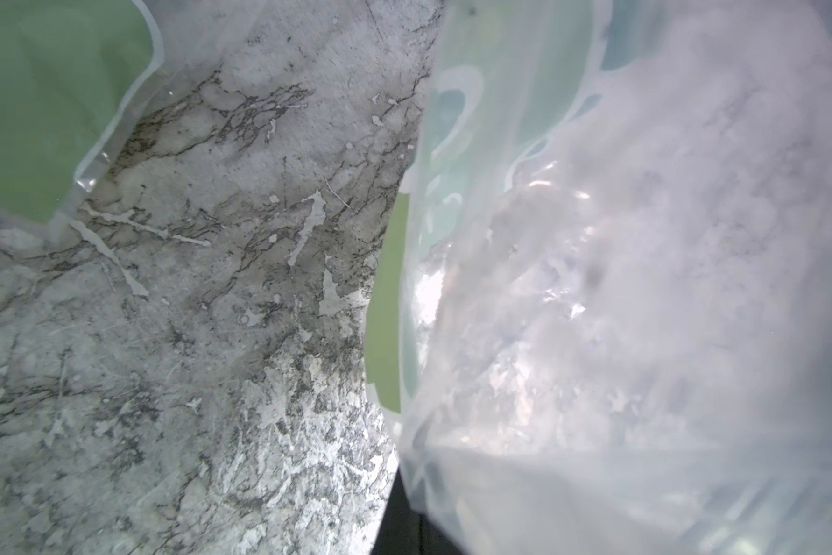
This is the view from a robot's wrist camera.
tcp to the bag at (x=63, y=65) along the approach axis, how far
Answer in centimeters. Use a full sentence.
The approach-axis offset between the TCP and the bag at (x=63, y=65) is 9.5 centimetres.

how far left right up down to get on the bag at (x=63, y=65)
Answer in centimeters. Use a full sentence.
To aim the arm at the bag at (x=63, y=65), jog it 14.8 centimetres left and 10.5 centimetres up.

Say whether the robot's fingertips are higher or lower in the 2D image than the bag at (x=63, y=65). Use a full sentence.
The robot's fingertips are lower in the 2D image.

